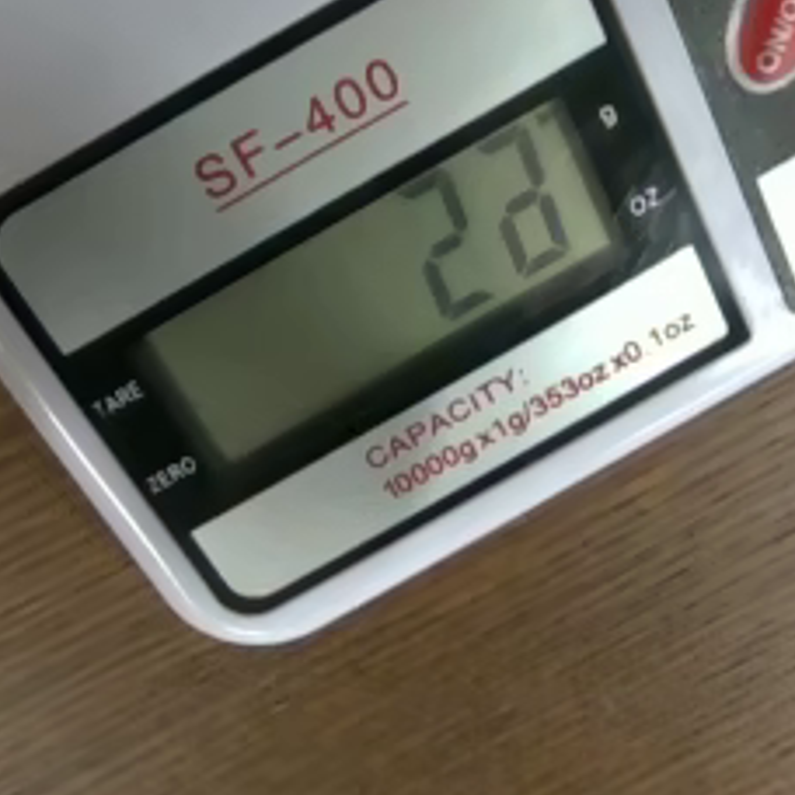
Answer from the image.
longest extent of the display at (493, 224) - 0.05 m
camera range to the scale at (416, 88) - 0.11 m
